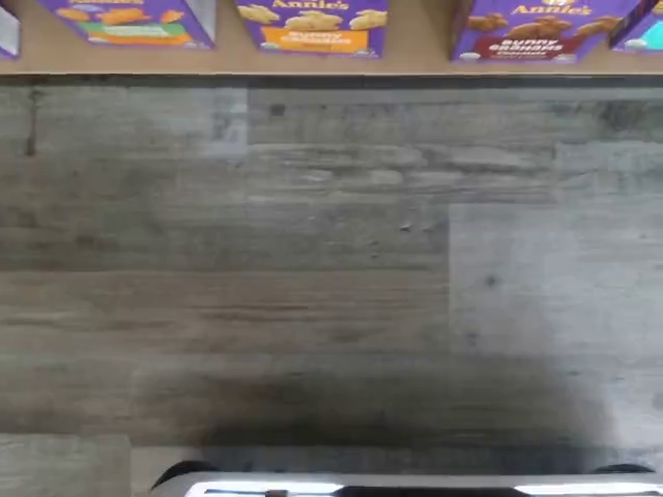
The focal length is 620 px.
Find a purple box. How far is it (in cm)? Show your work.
Pixel: (318, 26)
Opposite edges: (248, 28), (384, 28)
Apparent size = 384 − 248 = 136 px
Physical size ≈ 13.5 cm
Distance from the camera = focal length × physical size ÷ apparent size = 620 × 13.5 ÷ 136 = 61.5 cm
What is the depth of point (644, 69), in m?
0.69
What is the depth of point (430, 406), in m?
0.76
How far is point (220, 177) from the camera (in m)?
0.77
